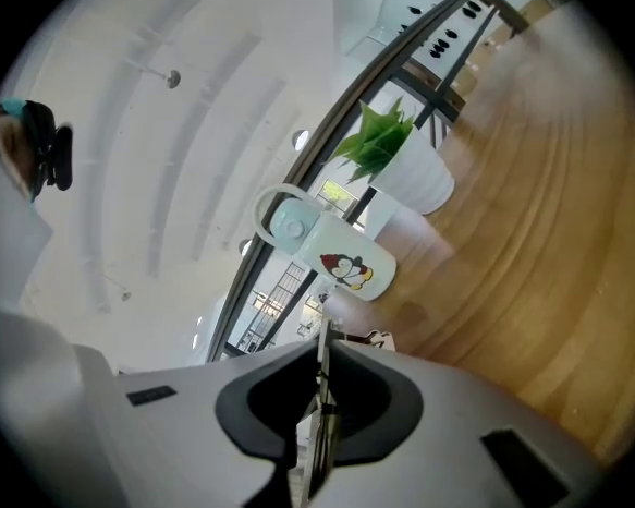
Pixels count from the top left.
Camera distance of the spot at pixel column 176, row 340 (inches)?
roughly 173.1 inches

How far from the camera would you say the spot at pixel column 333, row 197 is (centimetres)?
roughly 662.8 centimetres

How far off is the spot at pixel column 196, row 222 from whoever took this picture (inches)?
roughly 150.8 inches

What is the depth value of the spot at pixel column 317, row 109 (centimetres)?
roughly 380.3 centimetres

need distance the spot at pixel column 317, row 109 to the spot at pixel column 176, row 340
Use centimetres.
roughly 875.8 centimetres

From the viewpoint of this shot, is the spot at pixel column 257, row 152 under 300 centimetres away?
no

